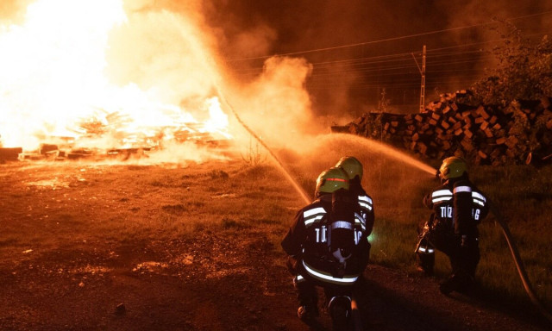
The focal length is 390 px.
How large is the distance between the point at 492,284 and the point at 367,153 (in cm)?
786

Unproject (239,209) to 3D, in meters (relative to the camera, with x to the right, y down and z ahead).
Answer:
(-0.85, 1.03, 9.12)

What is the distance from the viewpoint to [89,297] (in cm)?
465

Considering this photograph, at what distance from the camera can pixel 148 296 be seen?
4703mm

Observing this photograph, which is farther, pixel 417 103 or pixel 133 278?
pixel 417 103

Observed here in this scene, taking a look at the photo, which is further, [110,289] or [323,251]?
[110,289]

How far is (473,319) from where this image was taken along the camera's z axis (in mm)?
4184

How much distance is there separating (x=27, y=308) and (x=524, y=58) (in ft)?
40.5

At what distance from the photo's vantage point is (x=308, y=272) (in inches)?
145

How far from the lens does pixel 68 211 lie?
8.88m

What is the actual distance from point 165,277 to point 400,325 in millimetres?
3079

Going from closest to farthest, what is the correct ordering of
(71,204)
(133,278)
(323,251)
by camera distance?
1. (323,251)
2. (133,278)
3. (71,204)

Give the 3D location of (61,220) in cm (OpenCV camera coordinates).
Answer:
(-446, 114, 819)

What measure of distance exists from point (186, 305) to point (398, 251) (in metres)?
3.43

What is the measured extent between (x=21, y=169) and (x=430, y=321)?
1561 cm

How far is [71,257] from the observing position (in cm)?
604

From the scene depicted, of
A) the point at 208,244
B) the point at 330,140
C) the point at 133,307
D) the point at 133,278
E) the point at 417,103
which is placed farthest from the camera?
the point at 417,103

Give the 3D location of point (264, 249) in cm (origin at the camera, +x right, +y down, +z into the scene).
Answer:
(-19, 140, 653)

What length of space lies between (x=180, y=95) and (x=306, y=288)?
20874mm

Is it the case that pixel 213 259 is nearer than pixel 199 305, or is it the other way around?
pixel 199 305

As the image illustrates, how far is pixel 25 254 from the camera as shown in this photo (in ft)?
20.0

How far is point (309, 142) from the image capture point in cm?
1680

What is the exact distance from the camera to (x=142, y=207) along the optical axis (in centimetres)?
948
